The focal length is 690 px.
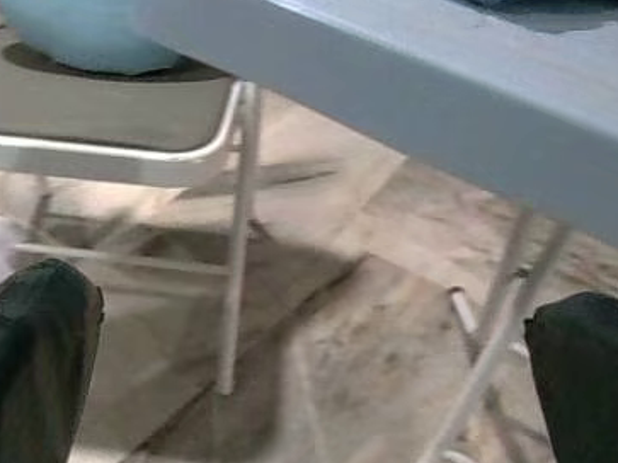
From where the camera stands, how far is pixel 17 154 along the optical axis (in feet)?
2.534

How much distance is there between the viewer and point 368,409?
1033mm

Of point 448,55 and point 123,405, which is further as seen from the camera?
point 123,405

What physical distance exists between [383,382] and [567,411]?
1.010 m

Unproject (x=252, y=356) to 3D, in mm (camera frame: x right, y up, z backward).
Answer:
(-90, -200, -1082)

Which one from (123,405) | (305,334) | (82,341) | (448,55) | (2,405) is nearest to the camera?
(2,405)

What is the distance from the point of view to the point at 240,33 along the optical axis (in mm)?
310

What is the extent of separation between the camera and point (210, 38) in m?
0.321

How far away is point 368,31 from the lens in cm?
27.8

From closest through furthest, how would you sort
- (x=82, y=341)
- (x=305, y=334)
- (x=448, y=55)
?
(x=82, y=341) → (x=448, y=55) → (x=305, y=334)

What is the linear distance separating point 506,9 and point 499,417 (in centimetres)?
86.0

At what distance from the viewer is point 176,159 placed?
30.47 inches

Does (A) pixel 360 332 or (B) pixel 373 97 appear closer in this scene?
(B) pixel 373 97

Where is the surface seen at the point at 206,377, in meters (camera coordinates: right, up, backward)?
(-0.158, -0.225, -1.041)

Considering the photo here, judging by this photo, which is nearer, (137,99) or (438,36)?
(438,36)

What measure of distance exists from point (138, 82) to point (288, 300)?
1.521 feet

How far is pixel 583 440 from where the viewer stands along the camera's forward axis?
3.41 inches

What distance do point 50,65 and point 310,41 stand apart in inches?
27.84

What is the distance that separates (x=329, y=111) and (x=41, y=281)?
0.227 metres

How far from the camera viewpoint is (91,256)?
1170mm

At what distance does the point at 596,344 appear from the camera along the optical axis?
8.6 cm

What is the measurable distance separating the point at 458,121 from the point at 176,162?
544 millimetres

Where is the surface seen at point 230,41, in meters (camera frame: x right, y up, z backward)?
(-0.036, 0.084, -0.316)
